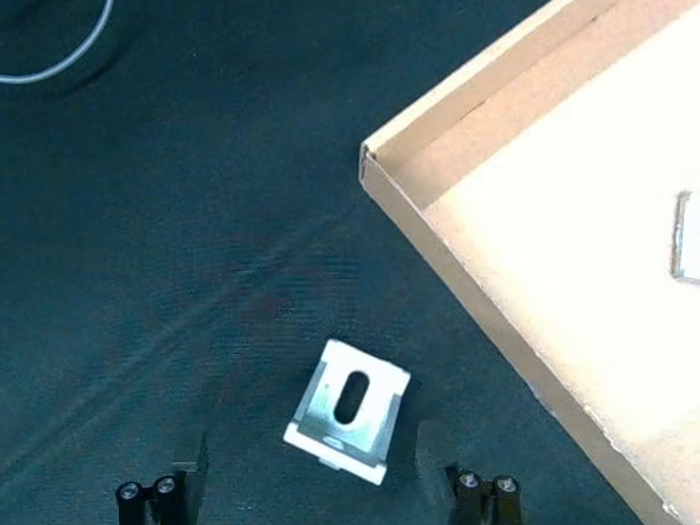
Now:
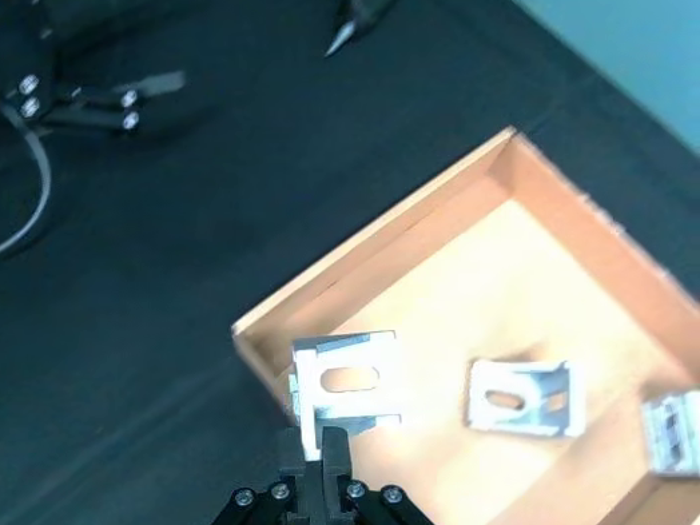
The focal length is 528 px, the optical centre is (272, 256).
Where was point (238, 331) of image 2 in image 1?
[373, 149]
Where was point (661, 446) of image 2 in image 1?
out of view
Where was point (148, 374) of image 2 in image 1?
[251, 218]
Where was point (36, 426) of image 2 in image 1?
[123, 280]
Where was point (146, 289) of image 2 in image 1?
[242, 117]
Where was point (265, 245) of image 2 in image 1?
[390, 57]
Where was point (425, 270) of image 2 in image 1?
[612, 79]
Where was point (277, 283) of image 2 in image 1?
[408, 104]
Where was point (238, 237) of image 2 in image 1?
[355, 48]
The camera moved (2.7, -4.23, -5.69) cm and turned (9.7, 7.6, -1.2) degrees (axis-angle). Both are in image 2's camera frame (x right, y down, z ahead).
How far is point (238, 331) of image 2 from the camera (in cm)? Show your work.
Same point in image 1: (373, 149)
Lens distortion: small
Without the rotation = (373, 149) rotated by (-9.7, -7.6, 1.2) degrees = (302, 242)
Disparity in y = 242 − 331 = -89 px
Pixels from centre = 242 − 256 = -14 px
Depth = (focal length × move down − pixels from centre × move ahead) / disparity = (528 × (-4.23) − (-14) × (-5.69)) / (-89) = (-2233.44 − 79.66) / (-89) = -2313.1 / (-89) = 26.0 cm
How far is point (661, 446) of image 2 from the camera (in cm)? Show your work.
Same point in image 1: out of view, so can't triangulate
Depth by eye ≈ 27.3 cm
